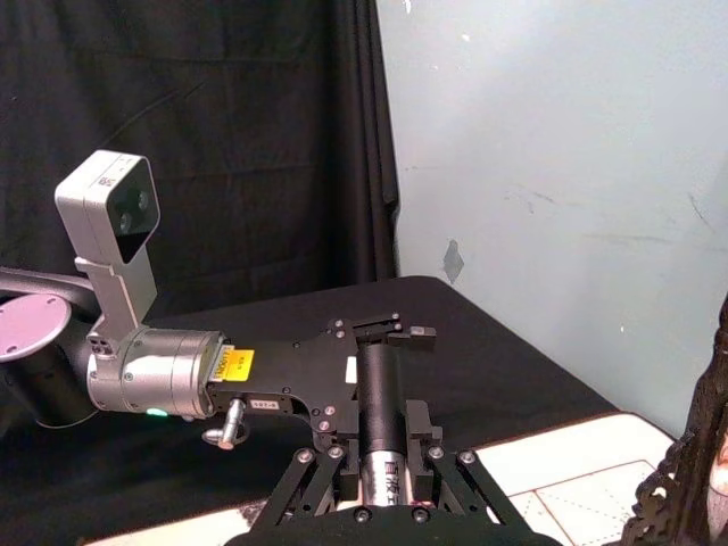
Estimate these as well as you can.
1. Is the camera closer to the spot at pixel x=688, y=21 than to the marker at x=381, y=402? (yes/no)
No.
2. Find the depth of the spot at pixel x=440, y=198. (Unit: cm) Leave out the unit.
75.7
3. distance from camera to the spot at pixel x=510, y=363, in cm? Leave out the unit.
52.1
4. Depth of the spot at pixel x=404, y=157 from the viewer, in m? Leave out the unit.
0.881
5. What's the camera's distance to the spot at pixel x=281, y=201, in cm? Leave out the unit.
91.5
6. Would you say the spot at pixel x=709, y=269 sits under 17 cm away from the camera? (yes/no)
No.
